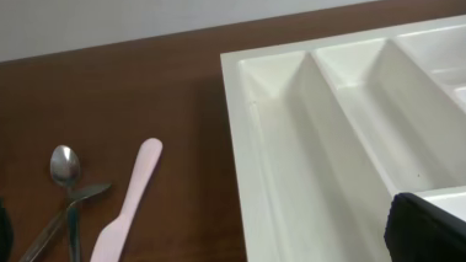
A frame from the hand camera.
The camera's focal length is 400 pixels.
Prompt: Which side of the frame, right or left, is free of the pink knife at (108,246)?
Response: right

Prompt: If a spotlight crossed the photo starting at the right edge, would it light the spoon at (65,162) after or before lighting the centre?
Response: after

